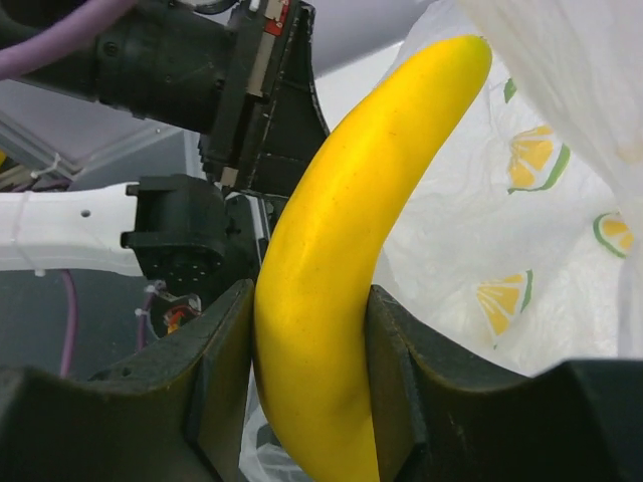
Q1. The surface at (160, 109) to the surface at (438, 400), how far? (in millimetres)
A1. 201 mm

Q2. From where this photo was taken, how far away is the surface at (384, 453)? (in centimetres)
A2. 10.3 cm

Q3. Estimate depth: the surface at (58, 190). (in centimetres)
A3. 65.7 cm

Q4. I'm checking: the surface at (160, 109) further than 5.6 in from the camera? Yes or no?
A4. yes

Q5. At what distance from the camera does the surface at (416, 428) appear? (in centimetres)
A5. 7.2 cm

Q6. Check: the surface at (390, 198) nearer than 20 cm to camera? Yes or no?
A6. yes

